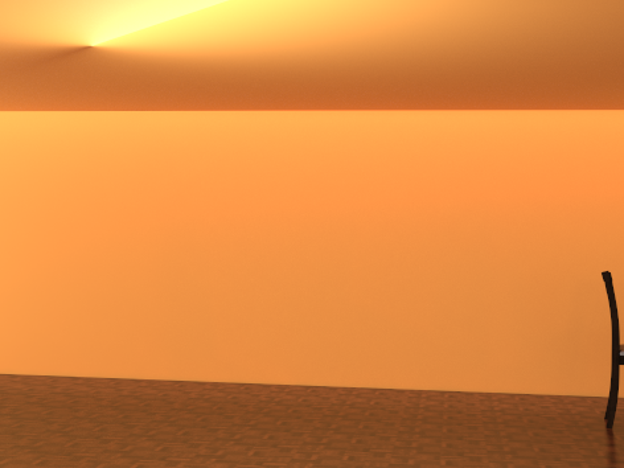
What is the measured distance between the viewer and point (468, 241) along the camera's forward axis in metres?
7.38

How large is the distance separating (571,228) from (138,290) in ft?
9.13

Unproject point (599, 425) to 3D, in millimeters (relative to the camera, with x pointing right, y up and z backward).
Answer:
(1497, -998, -6197)

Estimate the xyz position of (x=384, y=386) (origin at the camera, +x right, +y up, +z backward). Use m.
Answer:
(0.45, -0.97, -7.45)

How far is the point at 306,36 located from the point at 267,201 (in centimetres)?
321

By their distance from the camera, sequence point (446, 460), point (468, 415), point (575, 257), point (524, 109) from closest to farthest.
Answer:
point (446, 460), point (468, 415), point (524, 109), point (575, 257)

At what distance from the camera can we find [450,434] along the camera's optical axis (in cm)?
580

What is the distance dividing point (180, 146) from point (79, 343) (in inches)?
57.6

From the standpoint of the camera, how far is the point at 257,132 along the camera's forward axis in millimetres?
7542

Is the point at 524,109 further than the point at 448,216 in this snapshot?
No

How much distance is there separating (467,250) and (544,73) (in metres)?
2.21

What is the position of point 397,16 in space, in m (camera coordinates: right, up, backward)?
(0.29, 0.73, -3.97)

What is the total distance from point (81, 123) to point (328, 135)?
1.64 metres

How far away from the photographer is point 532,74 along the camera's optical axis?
5.39 metres

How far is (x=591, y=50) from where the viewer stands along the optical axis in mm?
4683

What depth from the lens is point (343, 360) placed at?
24.5 ft

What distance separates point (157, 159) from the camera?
25.0ft

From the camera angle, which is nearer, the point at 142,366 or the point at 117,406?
the point at 117,406

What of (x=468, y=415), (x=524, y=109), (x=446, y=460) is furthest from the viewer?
(x=524, y=109)

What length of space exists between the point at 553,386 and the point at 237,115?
2618mm

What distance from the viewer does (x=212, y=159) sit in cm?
758

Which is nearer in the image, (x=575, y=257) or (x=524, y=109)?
(x=524, y=109)

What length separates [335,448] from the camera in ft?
17.5
